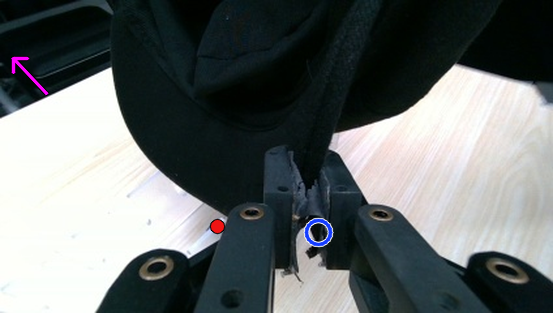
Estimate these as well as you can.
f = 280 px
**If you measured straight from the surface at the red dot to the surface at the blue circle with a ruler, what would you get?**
~188 mm

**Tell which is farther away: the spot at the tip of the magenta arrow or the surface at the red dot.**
The spot at the tip of the magenta arrow

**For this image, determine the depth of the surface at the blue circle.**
~88 mm

